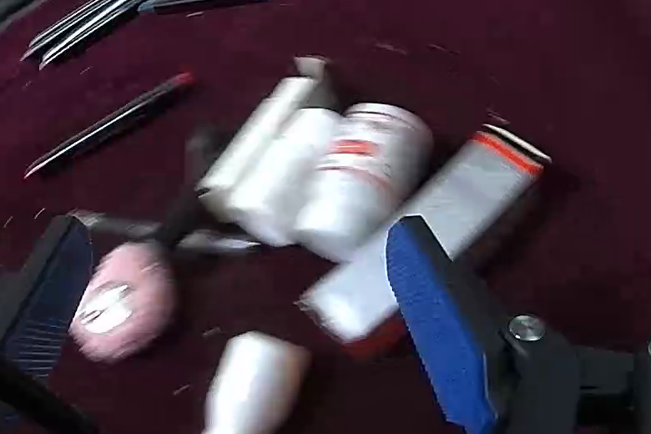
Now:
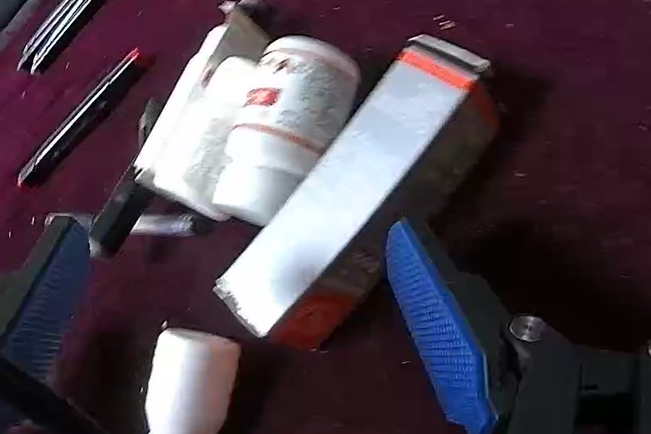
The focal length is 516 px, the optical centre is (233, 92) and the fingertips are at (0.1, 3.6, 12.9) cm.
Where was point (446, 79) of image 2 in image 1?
[519, 163]
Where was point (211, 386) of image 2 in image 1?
[280, 388]
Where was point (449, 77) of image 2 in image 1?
[520, 161]
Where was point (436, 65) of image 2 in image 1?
[510, 151]
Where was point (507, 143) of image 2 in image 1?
[540, 220]
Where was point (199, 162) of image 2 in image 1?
[280, 191]
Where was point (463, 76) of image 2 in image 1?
[531, 163]
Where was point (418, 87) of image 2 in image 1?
[497, 165]
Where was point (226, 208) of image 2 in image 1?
[307, 234]
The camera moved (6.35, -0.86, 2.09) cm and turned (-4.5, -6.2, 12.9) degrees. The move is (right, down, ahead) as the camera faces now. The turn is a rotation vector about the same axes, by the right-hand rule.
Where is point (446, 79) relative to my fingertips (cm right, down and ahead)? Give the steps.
Match in image 1: (519, 163)
Lens distortion: too large to triangulate
Depth ≈ 13.1 cm
Right of the camera ≈ 5.8 cm
Down from the camera ≈ -0.3 cm
From the fingertips = (right, down, depth) − fingertips = (5.8, -0.3, 13.1) − (0.1, 3.6, 12.9) = (5.7, -3.9, 0.2) cm
Between the fingers? no
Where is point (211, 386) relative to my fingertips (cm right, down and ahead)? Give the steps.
Match in image 1: (280, 388)
Lens distortion: too large to triangulate
Depth ≈ 14.6 cm
Right of the camera ≈ -0.7 cm
Down from the camera ≈ 9.5 cm
From the fingertips = (right, down, depth) − fingertips = (-0.7, 9.5, 14.6) − (0.1, 3.6, 12.9) = (-0.8, 5.9, 1.7) cm
Between the fingers? no
